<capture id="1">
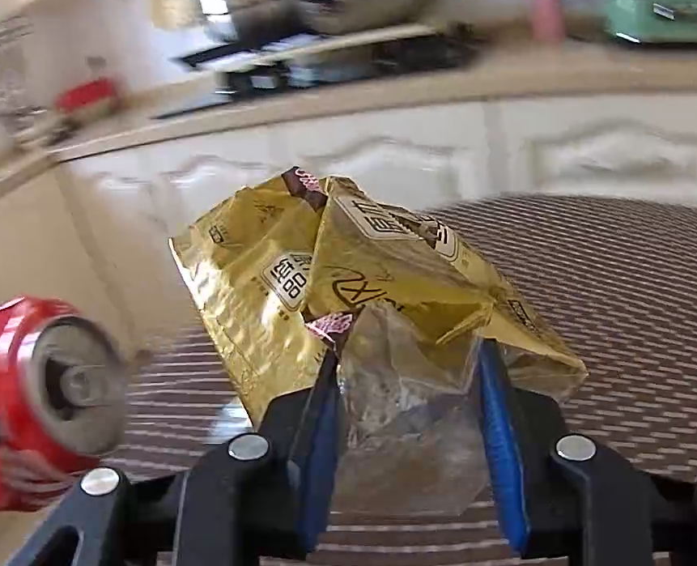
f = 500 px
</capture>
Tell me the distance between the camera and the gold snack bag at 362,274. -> 14.5 cm.
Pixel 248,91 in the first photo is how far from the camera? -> 104.2 cm.
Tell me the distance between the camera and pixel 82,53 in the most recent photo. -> 176.4 cm.
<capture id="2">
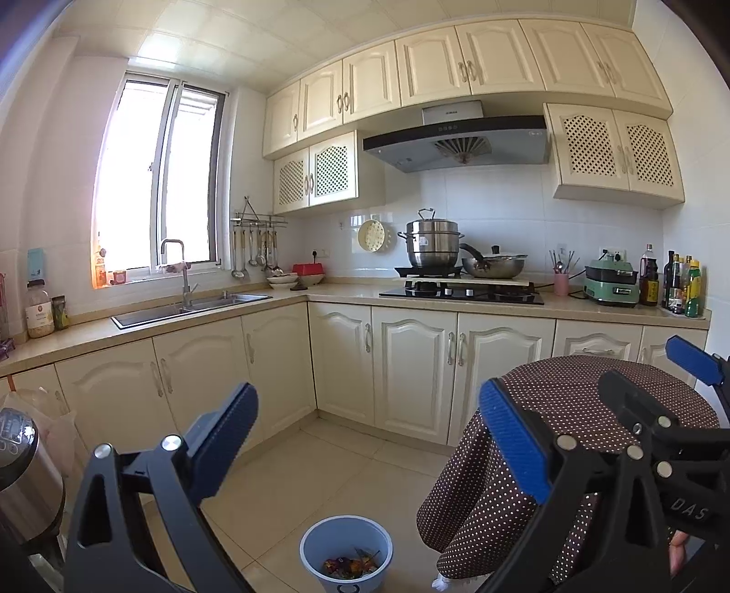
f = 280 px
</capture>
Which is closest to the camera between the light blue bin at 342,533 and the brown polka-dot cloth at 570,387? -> The brown polka-dot cloth.
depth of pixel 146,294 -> 118.2 cm.
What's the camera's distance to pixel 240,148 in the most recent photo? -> 161.4 cm.
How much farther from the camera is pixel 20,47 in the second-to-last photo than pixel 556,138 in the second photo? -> 59.9 cm.
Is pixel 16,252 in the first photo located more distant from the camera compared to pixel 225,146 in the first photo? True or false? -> True.
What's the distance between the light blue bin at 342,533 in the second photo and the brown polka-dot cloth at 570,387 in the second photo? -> 75.0 cm.
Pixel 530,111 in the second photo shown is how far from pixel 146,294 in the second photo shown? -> 226.3 cm.
